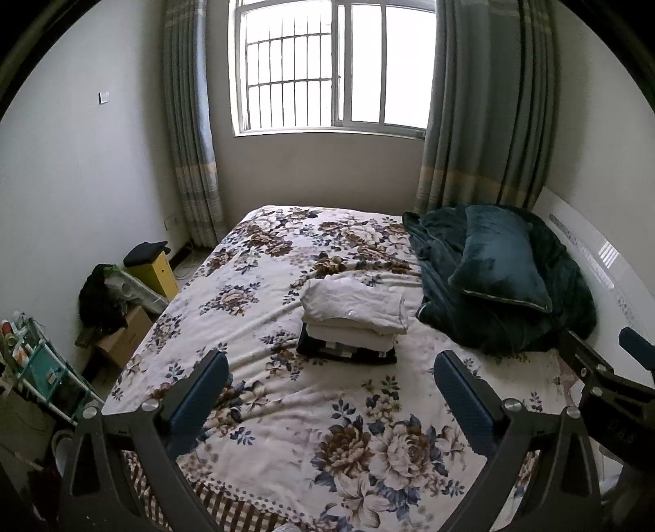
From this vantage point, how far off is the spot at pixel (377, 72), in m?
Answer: 1.22 m
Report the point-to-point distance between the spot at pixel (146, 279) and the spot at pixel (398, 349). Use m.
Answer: 1.62 m
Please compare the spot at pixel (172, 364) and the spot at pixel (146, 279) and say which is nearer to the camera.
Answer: the spot at pixel (172, 364)
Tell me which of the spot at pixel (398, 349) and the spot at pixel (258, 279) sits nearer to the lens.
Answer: the spot at pixel (398, 349)
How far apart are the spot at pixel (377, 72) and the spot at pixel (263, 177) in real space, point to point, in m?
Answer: 1.18 m
